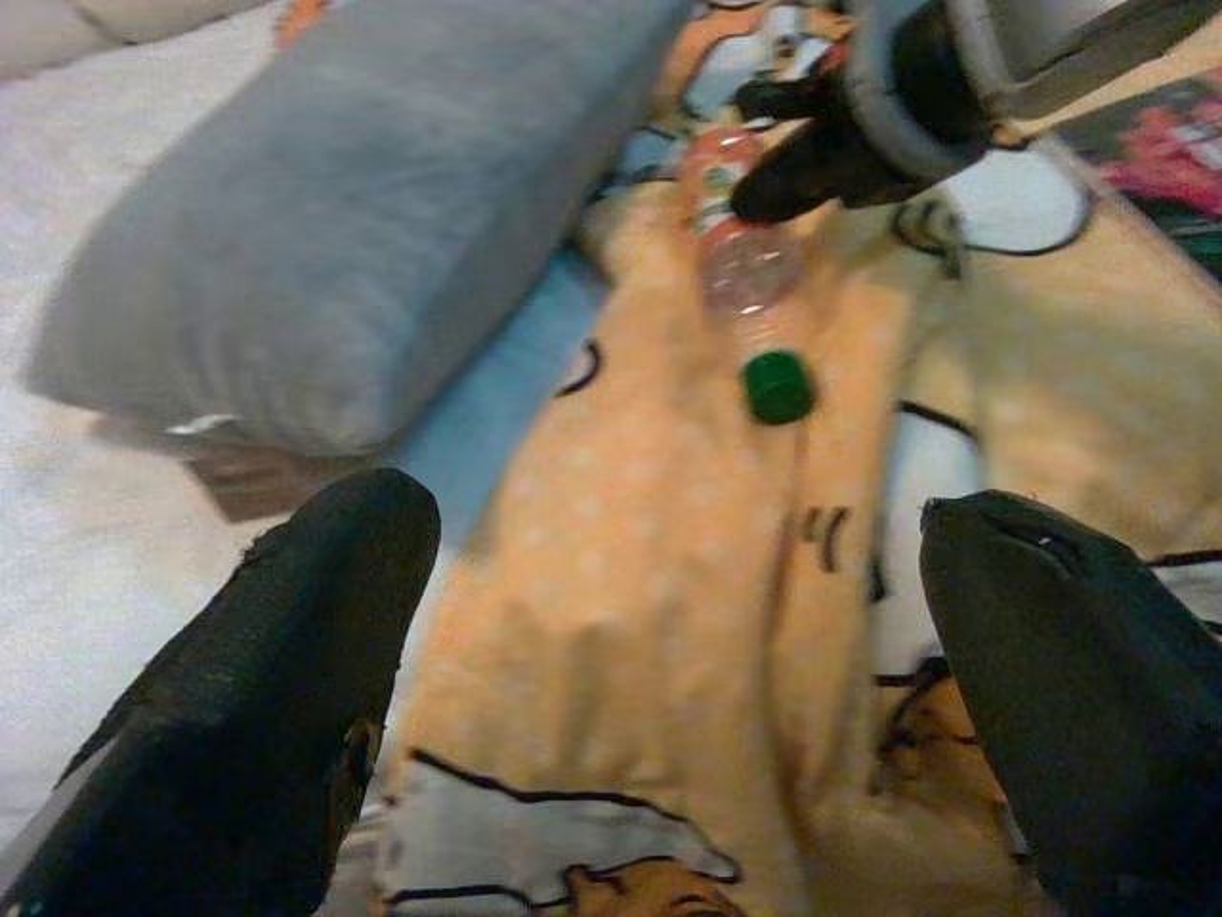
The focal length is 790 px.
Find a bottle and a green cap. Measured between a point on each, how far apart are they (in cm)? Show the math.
Bottle: at (749, 262), depth ≈ 36.4 cm
Green cap: at (774, 377), depth ≈ 32.1 cm
Offset across the image ≈ 5.8 cm
Depth offset = 36.4 - 32.1 = 4.3 cm
Total distance = √(offset across the image² + depth offset²) = √(5.8² + 4.3²) = 7.2 cm
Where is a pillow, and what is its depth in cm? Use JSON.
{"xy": [302, 272], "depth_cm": 30.7}
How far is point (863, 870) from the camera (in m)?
0.40
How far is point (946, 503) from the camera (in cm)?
10.0
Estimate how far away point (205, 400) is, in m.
0.33
